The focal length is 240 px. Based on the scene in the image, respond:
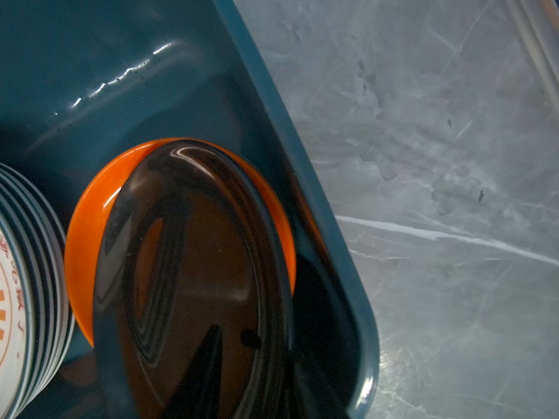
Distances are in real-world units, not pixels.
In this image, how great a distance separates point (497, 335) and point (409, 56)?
7.08 inches

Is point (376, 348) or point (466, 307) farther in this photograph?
point (466, 307)

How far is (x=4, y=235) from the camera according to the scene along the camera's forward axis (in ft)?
0.398

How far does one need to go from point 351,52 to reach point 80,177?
21.9 cm

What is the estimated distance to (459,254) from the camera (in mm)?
171

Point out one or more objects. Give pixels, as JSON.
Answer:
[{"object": "black plate", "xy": [185, 271]}]

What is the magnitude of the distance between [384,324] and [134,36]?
0.818 ft

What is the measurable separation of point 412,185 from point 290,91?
103 millimetres

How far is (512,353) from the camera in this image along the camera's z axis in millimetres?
173

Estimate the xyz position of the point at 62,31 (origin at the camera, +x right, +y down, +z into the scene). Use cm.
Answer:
(-12.9, -9.9, 12.2)

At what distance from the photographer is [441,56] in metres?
0.166

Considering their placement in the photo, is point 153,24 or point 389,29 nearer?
point 153,24

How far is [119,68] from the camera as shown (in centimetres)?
15.4

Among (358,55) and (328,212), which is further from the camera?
(358,55)

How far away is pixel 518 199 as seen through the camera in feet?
0.557

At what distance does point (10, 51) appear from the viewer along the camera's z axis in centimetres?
11.8

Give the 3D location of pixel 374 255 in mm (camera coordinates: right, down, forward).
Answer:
(64, 29, 172)

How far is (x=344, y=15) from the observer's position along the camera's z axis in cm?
16.6
